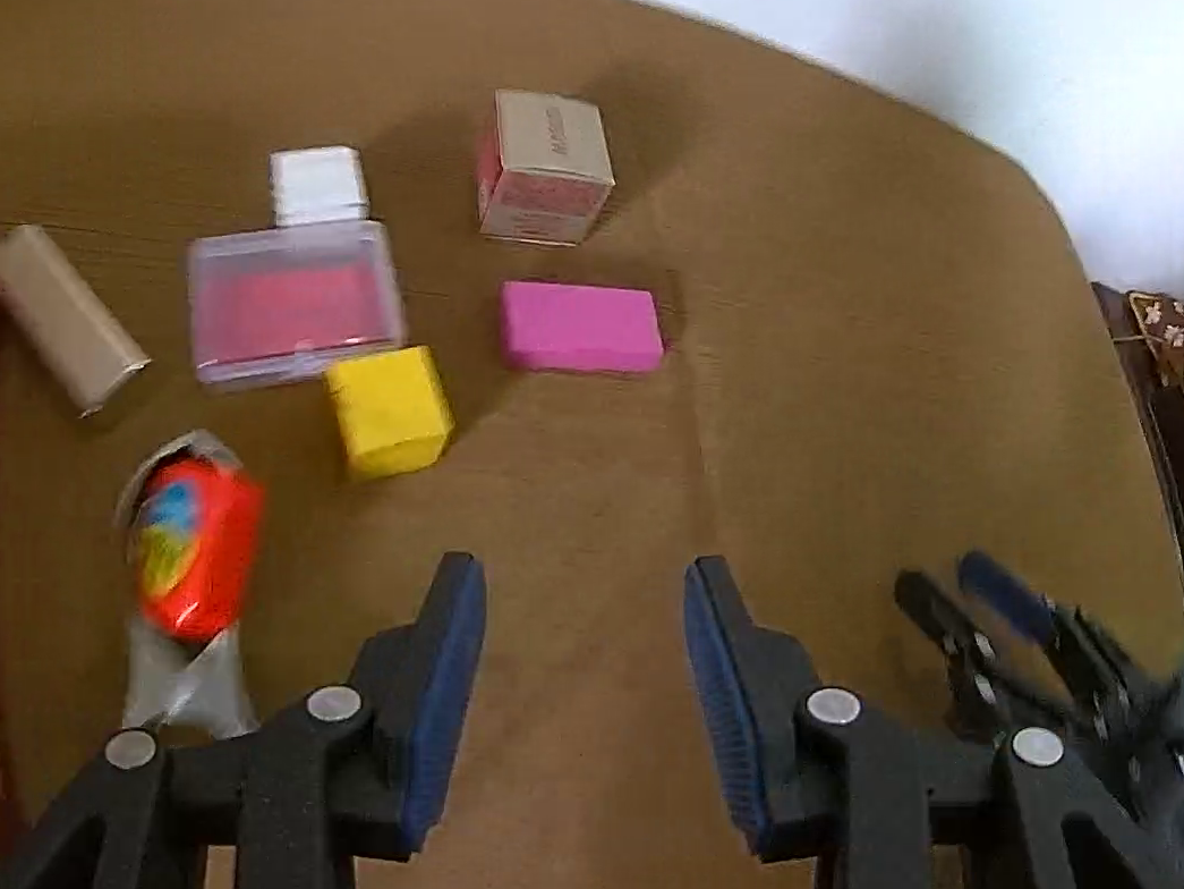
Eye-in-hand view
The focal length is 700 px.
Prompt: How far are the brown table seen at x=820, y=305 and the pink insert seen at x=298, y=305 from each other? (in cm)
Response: About 25.5 cm

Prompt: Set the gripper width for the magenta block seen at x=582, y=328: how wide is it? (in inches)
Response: About 1.4 in

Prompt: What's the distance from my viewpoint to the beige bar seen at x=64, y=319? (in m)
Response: About 0.197 m

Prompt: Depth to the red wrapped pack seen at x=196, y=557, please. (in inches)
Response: About 6.2 in

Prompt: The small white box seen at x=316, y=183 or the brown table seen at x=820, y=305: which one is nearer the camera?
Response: The small white box

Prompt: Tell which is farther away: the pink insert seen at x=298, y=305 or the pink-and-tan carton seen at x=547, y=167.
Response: The pink-and-tan carton

